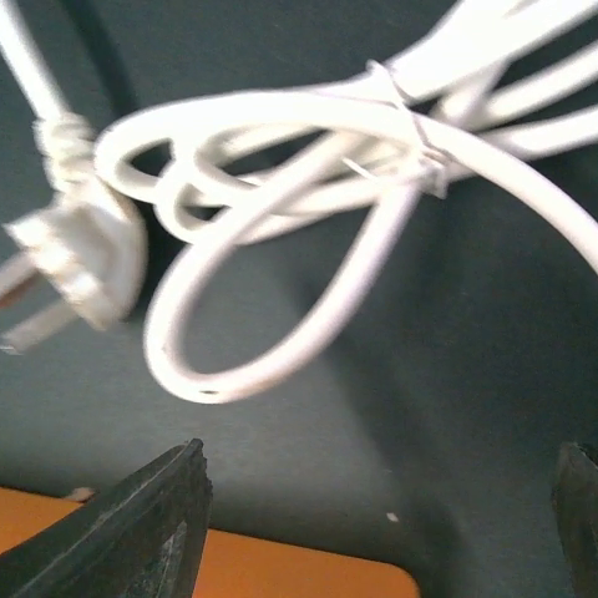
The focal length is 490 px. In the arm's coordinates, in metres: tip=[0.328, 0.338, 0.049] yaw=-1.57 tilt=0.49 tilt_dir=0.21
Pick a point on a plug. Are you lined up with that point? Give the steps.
Plug: pixel (82, 242)
Spot straight below the gripper: (396, 425)
Error right in the image ≈ -0.077 m
Error up in the image ≈ 0.049 m
Image right, in the arm's axes = (cos(yaw), sin(yaw)) = (cos(-1.57), sin(-1.57)) = (0.001, -1.000)
Image up, in the arm's axes = (-sin(yaw), cos(yaw)) = (1.000, 0.001)
Move = error right × image right + error up × image up = -0.077 × (0.001, -1.000) + 0.049 × (1.000, 0.001) = (0.049, 0.077) m
New position = tip + move = (0.328, 0.338) + (0.049, 0.077) = (0.377, 0.415) m
Length of the move = √(0.049² + 0.077²) = 0.091 m
Lined up (within 0.02 m)? 0.091 ≥ 0.02, so no
